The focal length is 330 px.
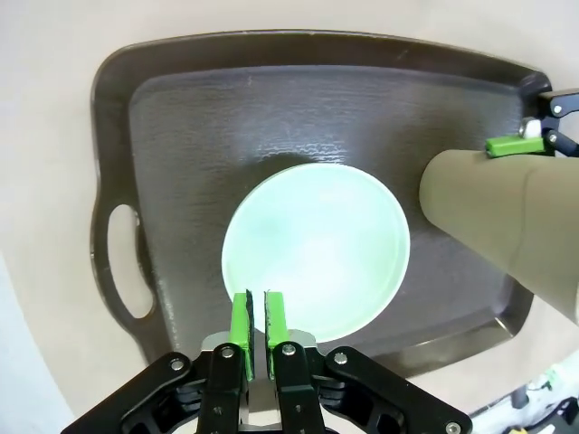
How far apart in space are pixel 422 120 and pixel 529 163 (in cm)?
10.8

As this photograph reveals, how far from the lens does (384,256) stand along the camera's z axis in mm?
180

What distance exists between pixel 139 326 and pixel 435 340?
27.4 cm

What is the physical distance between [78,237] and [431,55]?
30.0 centimetres

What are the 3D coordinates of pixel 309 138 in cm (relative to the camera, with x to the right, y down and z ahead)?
(1.6, -5.7, 22.2)

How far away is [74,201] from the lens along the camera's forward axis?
0.685 ft

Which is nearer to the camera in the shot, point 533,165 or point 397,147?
point 533,165

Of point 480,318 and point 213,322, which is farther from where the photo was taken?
point 480,318

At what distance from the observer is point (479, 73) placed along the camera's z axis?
22.8cm

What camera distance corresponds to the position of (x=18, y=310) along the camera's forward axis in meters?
0.220

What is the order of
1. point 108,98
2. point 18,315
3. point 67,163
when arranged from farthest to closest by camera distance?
1. point 18,315
2. point 67,163
3. point 108,98

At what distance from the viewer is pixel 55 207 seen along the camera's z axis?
0.679ft

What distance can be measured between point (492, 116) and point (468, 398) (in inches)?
14.04

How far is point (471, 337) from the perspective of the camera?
0.294 meters

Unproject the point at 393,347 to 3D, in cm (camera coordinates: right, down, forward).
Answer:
(10.3, 12.2, 28.9)

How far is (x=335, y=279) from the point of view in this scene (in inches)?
7.35

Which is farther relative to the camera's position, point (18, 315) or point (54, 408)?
point (54, 408)

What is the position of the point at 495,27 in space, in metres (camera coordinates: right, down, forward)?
(0.197, -0.183, 0.226)

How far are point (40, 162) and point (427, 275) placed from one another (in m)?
0.333

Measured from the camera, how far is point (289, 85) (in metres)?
0.212

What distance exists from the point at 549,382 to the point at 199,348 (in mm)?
890

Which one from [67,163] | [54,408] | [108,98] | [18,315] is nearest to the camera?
[108,98]

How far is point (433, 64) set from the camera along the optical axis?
218 millimetres
